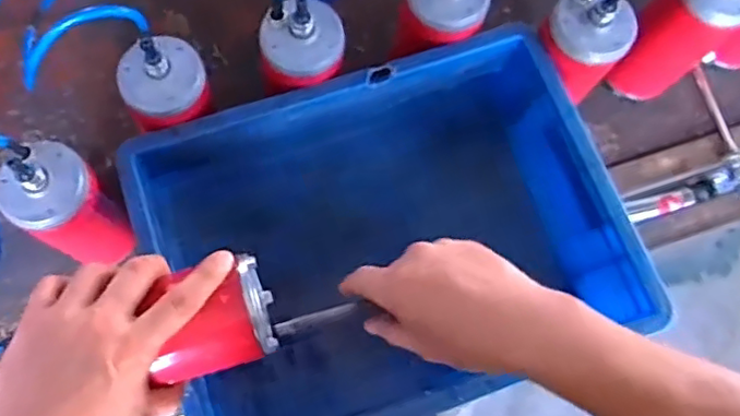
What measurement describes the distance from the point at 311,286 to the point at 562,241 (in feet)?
0.818

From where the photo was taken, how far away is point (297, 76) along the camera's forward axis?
0.561 m

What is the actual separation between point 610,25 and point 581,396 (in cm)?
33.5

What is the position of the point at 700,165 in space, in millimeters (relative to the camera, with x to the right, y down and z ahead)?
(360, -48, 740)

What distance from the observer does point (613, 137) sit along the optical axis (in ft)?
2.475

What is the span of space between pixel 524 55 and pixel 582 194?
13.8cm

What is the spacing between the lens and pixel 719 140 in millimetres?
744

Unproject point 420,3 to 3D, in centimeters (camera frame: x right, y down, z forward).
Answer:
(4.4, -18.4, 57.4)

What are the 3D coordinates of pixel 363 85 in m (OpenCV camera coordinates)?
(-0.007, -0.112, 0.577)

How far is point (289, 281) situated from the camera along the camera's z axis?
2.075 feet

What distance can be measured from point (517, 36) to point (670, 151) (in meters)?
0.274

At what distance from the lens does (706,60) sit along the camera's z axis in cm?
75.1

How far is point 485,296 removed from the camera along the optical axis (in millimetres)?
423

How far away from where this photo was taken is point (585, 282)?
633mm

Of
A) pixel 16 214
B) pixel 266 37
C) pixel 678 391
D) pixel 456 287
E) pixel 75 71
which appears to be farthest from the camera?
pixel 75 71

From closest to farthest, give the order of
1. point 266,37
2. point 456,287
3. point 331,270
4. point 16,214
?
point 456,287, point 16,214, point 266,37, point 331,270

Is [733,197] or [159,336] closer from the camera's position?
[159,336]

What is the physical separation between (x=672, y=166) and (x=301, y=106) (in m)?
0.427

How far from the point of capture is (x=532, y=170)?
64.0 centimetres

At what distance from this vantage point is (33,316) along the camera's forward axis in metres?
0.403

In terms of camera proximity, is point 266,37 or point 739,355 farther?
point 739,355

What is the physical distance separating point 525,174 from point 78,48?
52.4cm
